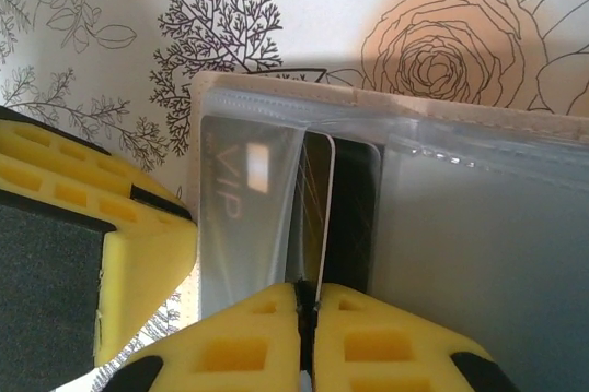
(1) From what the wrist cam shows, up or down to be dead-on the thin dark card @ (352, 209)?
Solution: up
(2) In the gripper's own coordinates, how far up or down is the pale card marked VIP @ (242, 198) from its approach axis?
Solution: 0.9 centimeters up
(3) What is the Euclidean distance from the gripper fingertips to the card holder @ (493, 105)?
Solution: 6.0 centimeters
